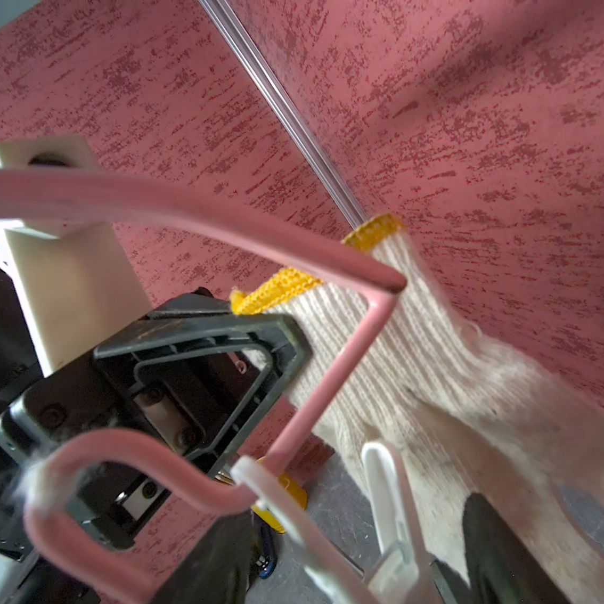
> To carry the beige glove seen at (490, 411) over to the yellow cuff seen at (295, 285), should the arm head toward the right side of the frame?
1) no
2) yes
1) no
> If a printed copy of the photo were rotated by 180 degrees once, where would the beige glove seen at (490, 411) be, left or right?
1) left
2) right
1) left
> Going from the top of the image toward the bottom, which do you get to later: the yellow cuff seen at (295, 285) or the beige glove seen at (490, 411)?
1) the yellow cuff
2) the beige glove
2) the beige glove
